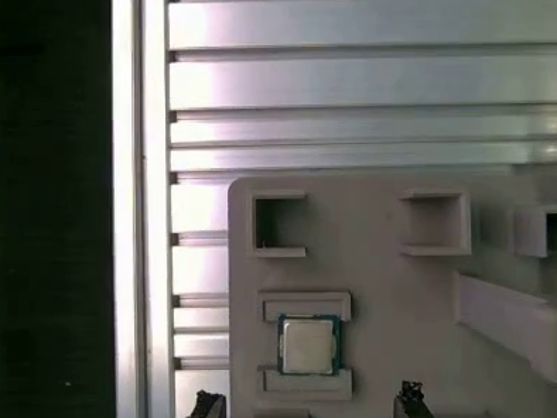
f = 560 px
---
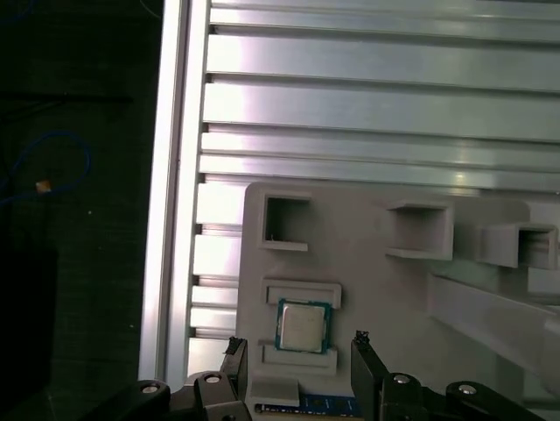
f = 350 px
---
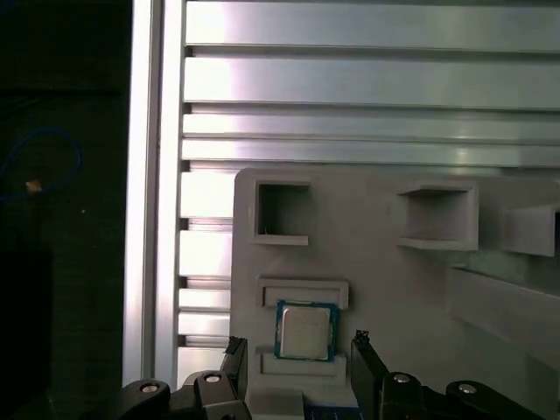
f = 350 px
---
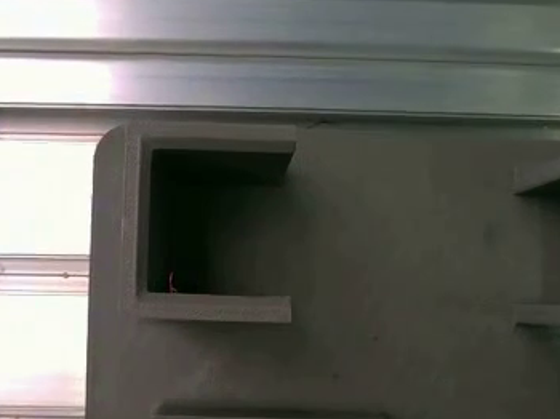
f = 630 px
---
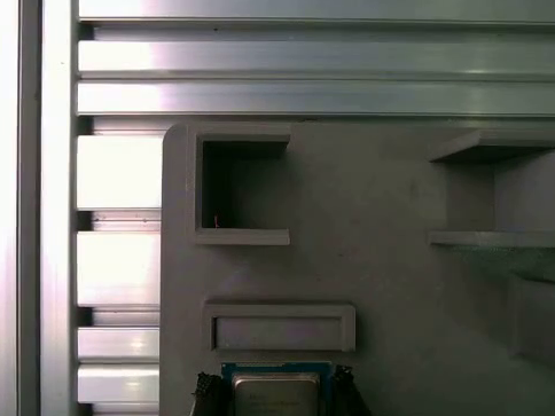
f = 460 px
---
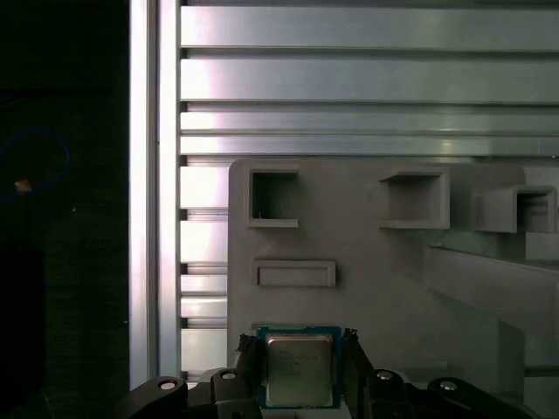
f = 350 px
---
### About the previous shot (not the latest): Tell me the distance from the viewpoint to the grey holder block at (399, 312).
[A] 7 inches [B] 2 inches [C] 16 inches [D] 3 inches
A

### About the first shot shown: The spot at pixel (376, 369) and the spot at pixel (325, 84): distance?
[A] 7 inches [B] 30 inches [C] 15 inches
A

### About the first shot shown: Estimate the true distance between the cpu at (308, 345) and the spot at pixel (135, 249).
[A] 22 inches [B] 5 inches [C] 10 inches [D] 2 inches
B

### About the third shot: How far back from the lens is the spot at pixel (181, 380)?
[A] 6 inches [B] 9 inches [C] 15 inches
B

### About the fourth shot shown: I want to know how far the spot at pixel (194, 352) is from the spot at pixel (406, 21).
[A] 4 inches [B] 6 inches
A

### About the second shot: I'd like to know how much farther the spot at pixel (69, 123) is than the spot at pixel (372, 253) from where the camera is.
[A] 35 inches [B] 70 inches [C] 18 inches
A

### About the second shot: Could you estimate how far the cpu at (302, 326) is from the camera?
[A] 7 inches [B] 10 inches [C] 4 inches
B

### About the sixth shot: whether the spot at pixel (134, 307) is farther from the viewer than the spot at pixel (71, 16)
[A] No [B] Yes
A

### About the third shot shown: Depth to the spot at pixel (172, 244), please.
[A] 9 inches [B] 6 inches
A

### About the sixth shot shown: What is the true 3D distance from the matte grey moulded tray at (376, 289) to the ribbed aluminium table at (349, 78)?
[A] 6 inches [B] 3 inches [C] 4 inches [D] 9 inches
A

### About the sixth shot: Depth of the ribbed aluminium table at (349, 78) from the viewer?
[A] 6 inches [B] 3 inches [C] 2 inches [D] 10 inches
D

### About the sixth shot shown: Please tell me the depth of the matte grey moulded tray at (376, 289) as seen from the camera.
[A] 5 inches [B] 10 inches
B

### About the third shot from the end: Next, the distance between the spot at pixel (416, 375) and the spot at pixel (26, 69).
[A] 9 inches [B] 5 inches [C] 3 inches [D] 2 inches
B

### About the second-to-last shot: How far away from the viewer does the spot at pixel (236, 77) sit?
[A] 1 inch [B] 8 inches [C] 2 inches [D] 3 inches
B

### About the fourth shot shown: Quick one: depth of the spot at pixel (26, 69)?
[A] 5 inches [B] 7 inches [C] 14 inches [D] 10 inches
B

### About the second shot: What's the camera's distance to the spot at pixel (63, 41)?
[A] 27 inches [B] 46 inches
B

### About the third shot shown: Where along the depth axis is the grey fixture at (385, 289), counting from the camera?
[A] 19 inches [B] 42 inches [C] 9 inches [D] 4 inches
C

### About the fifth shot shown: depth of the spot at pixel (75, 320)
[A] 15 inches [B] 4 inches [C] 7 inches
C

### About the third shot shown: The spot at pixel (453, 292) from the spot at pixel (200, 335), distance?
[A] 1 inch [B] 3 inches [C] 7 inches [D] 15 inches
C

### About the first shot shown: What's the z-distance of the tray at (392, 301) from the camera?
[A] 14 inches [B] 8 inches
A

